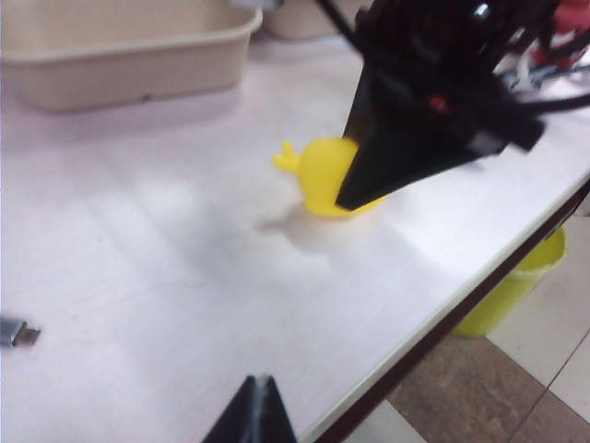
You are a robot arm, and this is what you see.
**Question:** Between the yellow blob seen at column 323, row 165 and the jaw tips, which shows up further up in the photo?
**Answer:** The yellow blob seen at column 323, row 165

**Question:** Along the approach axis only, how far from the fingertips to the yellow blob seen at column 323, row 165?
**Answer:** Roughly 0.137 m

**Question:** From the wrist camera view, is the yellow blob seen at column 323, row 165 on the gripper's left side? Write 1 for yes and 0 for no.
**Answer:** 0

